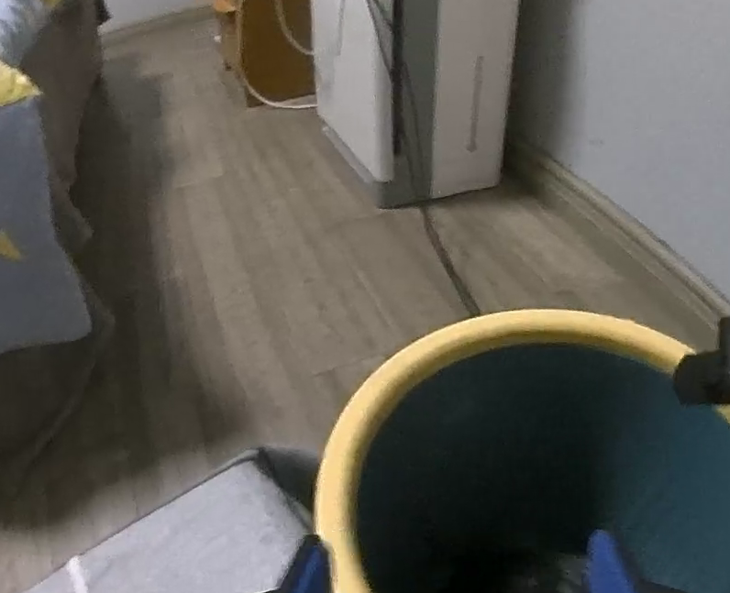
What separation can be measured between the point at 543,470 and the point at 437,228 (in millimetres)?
558

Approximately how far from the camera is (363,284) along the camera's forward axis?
2.612ft

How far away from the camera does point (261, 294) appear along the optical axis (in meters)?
0.795

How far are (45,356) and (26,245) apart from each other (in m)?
0.190

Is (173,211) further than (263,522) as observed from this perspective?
Yes

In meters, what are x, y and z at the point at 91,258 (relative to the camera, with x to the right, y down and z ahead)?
(-0.486, -0.086, 0.920)

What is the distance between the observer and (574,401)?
0.350 m

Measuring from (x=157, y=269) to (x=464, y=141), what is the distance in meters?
0.537

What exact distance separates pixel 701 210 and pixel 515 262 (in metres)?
0.284

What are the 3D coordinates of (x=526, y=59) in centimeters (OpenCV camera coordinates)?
(25.9, -42.4, 89.8)

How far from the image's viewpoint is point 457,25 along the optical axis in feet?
2.561

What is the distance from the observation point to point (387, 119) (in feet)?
2.809

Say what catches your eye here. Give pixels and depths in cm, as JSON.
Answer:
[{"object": "white appliance", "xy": [429, 38], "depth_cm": 78.3}]

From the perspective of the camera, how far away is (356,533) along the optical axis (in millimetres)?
246

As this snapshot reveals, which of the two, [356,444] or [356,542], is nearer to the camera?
[356,542]

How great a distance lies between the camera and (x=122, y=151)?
1280 millimetres

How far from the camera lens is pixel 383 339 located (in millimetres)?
708

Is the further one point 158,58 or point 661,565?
point 158,58
